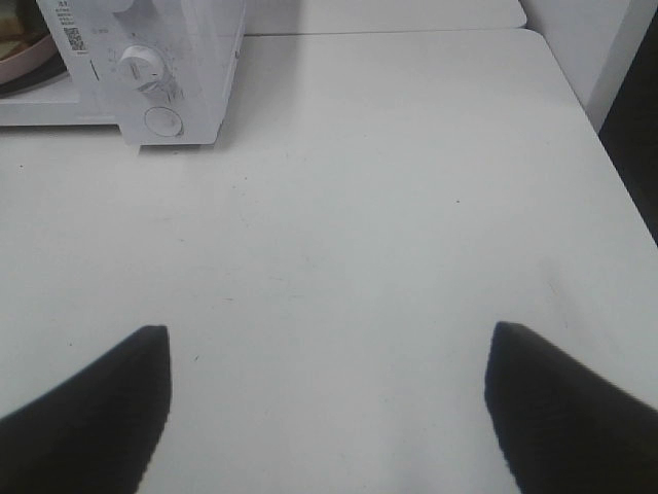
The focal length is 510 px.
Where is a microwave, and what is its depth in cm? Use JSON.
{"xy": [145, 67], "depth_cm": 44.1}
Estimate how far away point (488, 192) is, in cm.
49.3
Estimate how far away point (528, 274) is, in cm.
43.0
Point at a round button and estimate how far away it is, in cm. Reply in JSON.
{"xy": [162, 120], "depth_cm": 50.2}
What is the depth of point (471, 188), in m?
0.497
